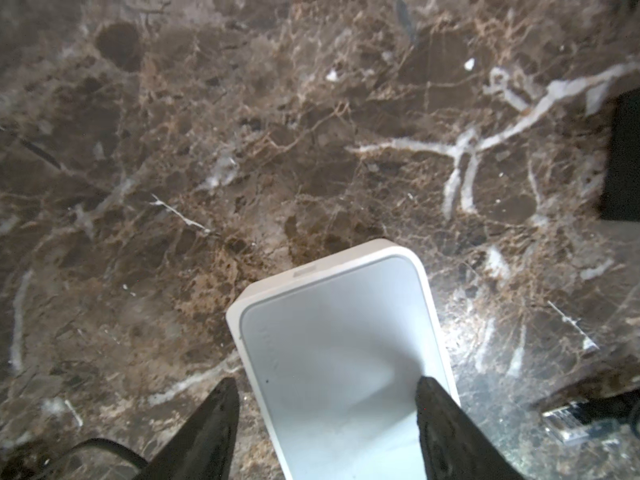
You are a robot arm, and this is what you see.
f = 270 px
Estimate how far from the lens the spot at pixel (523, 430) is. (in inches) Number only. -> 4.9
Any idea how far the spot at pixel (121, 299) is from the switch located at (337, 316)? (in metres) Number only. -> 0.090
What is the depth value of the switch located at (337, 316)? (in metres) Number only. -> 0.092
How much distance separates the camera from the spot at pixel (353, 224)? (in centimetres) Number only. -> 11.2
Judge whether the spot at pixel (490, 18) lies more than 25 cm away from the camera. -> No
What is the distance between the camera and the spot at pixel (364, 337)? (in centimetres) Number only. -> 9.3
